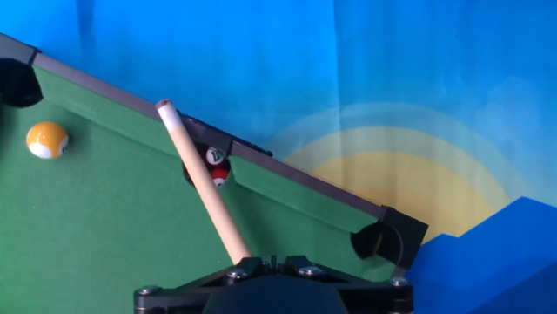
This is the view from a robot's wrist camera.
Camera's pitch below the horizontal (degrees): 83 degrees
